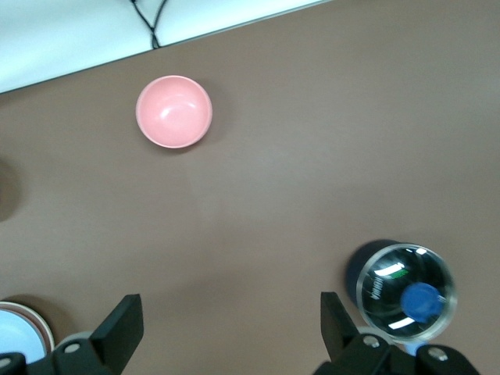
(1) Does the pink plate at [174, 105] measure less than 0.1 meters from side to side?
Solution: Nope
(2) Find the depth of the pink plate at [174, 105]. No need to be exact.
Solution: About 60 centimeters from the camera.
